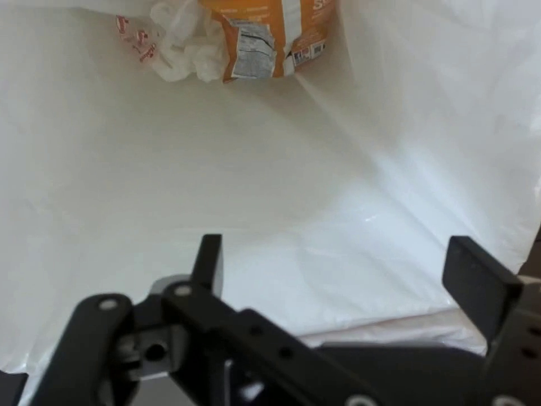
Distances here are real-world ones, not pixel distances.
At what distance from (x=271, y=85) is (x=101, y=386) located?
482mm

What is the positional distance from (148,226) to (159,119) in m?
0.184

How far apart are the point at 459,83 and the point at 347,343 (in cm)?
19.3

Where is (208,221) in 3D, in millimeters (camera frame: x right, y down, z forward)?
(-54, 16, 359)

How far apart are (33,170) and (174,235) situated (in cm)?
12.5

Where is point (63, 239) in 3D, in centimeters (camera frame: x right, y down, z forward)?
(-17.1, 3.0, 33.4)

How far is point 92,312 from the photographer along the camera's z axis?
0.101 meters

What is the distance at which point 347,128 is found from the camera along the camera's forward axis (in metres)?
0.427

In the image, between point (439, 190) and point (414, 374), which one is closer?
point (414, 374)

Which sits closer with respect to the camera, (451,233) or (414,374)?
(414,374)

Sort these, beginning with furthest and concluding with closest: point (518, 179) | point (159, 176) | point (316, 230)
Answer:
1. point (159, 176)
2. point (316, 230)
3. point (518, 179)

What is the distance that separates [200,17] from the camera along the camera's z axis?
0.498m

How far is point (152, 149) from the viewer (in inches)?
17.54

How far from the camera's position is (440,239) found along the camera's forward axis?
1.062ft

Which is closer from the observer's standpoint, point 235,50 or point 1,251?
point 1,251

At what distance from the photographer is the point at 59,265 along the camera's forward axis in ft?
1.040

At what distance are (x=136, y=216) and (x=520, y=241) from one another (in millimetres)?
295

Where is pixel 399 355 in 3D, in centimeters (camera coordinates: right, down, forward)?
(2.9, 3.4, 9.3)

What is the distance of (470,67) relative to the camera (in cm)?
25.4

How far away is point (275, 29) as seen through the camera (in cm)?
45.0

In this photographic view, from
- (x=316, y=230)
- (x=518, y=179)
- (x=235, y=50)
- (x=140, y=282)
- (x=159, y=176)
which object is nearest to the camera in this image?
(x=518, y=179)

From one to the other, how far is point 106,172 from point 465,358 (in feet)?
1.247

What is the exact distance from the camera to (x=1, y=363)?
26.9 centimetres
